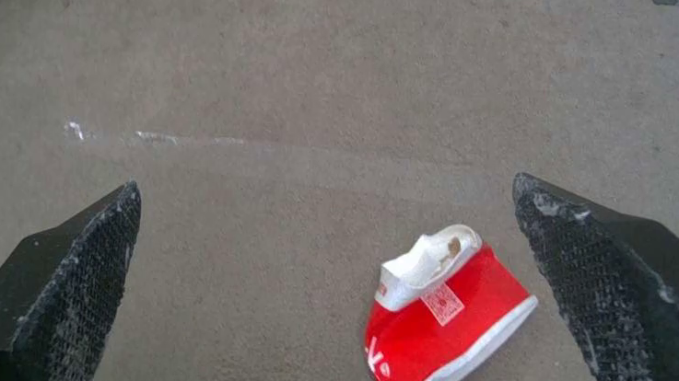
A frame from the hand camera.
### Whats the length of the crumpled red-and-white wrapper seen at [442, 329]
No need to be exact. Spell it out.
Six inches

